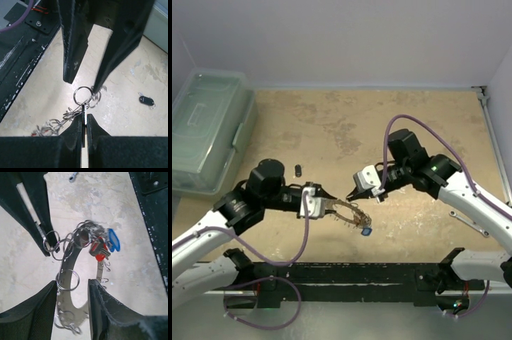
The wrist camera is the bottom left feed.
How much farther from the viewer is the surface at (167,301) than the surface at (50,322)?
1: 19 cm 2: 36 cm 3: 5 cm 4: 10 cm
Answer: 1: 19 cm
Verify: the surface at (132,233) has smaller depth from the camera than the surface at (59,184).
1: Yes 2: No
Answer: 1: Yes
How far off is the surface at (150,224) from whoever took this picture?
1: 13 cm 2: 18 cm 3: 36 cm 4: 26 cm
Answer: 3: 36 cm
How far does the surface at (145,275) lie from the point of view of this shot?
1: 17 cm 2: 33 cm
Answer: 2: 33 cm
How far is the surface at (59,184) from the surface at (134,281)?
1: 37 cm 2: 67 cm 3: 119 cm 4: 21 cm
Answer: 1: 37 cm
